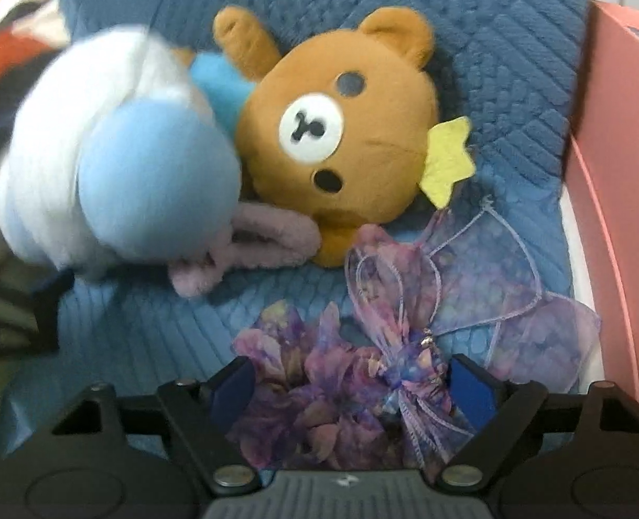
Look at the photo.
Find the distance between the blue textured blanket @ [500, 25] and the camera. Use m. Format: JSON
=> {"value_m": 0.153}
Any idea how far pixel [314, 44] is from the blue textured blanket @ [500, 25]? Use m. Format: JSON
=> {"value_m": 0.099}
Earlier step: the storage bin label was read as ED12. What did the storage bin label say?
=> It said ED12
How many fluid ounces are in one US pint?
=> 16 fluid ounces
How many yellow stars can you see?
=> There is one yellow star.
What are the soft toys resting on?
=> A blue quilted fabric
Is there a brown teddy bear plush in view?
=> Yes, a brown bear plush is lying near the top.
